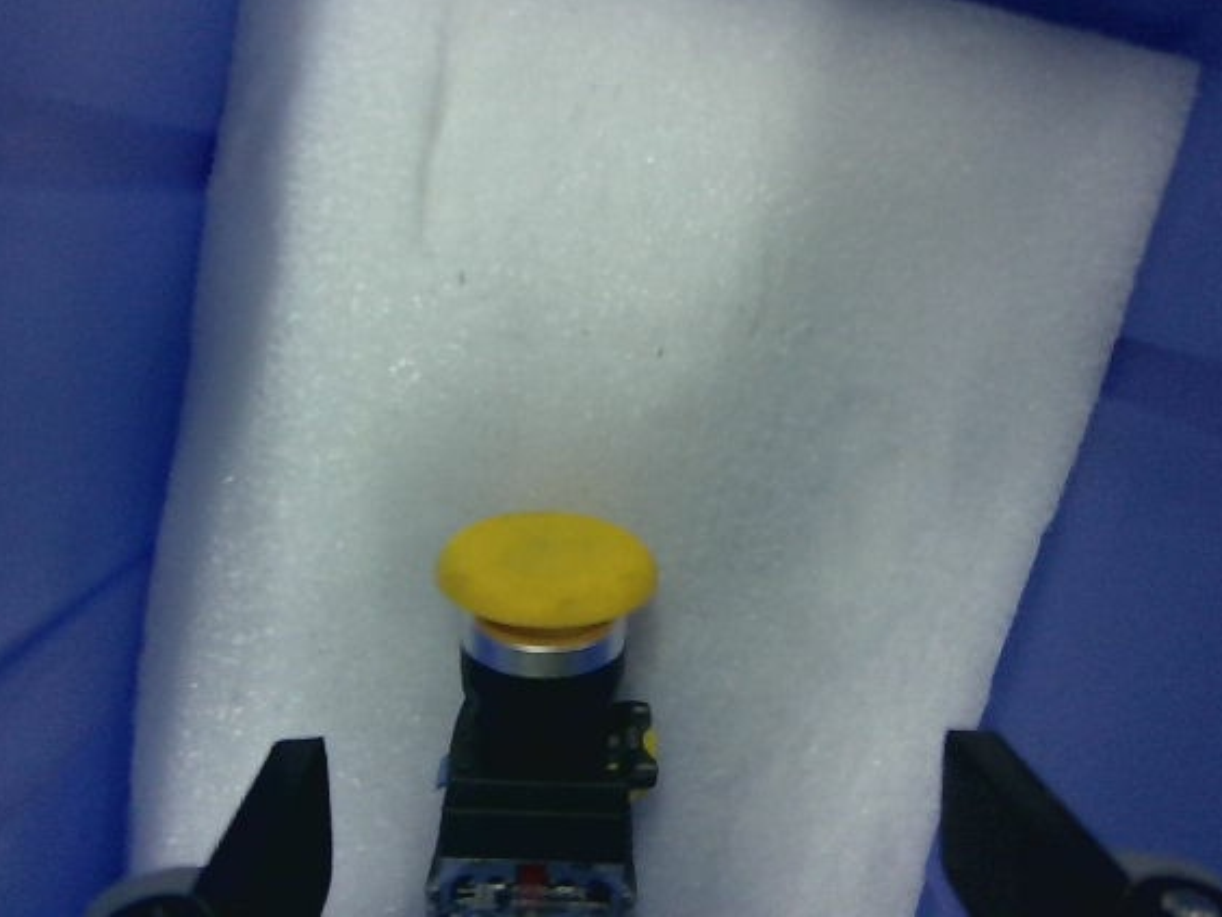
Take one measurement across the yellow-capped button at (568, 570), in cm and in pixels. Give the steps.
Physical size ≈ 3.8 cm
Endpoints: (438, 570), (655, 570)
Size in pixels = 655 - 438 = 217 px
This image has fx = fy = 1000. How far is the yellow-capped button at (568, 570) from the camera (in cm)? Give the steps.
Depth = focal length * physical size / size in pixels = 1000 * 3.8 / 217 = 17.5 cm
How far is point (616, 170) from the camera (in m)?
0.185
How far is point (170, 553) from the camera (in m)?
0.198
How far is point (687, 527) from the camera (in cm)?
19.5
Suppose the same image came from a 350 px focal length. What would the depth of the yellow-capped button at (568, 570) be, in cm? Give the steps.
Depth = focal length * physical size / size in pixels = 350 * 3.8 / 217 = 6.1 cm
